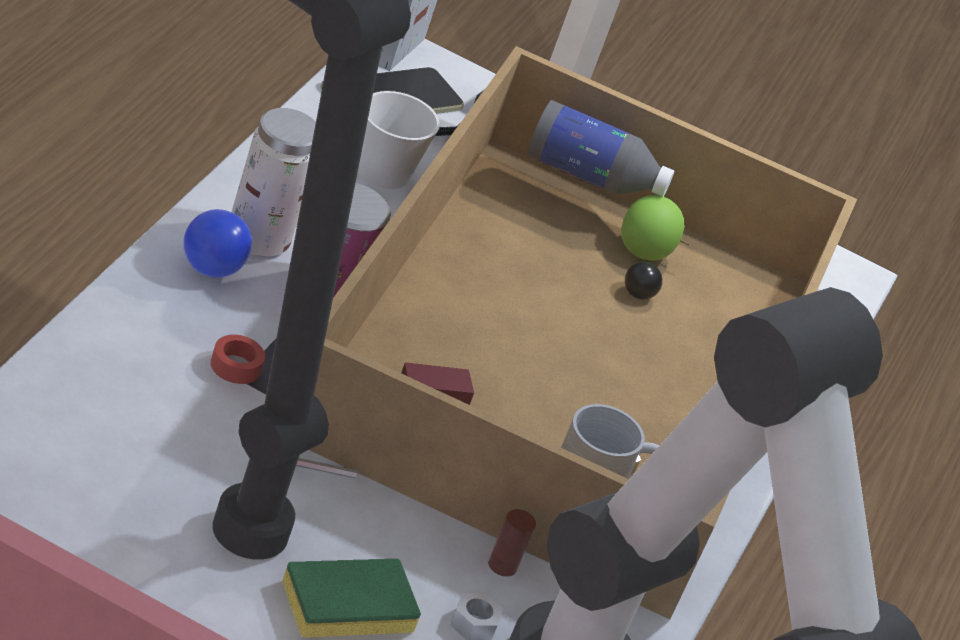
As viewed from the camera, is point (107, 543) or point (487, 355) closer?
point (107, 543)

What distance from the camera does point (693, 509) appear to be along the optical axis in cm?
205.3

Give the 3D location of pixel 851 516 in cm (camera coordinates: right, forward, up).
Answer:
(27.5, 190.6, -14.5)

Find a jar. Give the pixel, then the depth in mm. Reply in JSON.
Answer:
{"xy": [275, 179], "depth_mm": 2505}

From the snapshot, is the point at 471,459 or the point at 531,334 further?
the point at 531,334

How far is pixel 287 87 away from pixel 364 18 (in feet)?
6.60

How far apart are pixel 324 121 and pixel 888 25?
2782 mm

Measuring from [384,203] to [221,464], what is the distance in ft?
1.10

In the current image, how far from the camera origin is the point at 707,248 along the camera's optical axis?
2.80 meters

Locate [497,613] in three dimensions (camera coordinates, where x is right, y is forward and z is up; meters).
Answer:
(0.015, 2.249, -0.256)

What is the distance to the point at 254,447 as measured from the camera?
7.143 feet

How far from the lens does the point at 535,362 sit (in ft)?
8.40

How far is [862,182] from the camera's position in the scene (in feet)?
13.77

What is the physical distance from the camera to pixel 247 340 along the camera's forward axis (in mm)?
2435

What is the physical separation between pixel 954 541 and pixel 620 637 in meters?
1.47

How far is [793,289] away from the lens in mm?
2785

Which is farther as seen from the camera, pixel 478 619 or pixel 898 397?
pixel 898 397

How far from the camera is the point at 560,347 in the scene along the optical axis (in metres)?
2.59

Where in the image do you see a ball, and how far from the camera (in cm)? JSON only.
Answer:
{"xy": [217, 243], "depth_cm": 248.0}
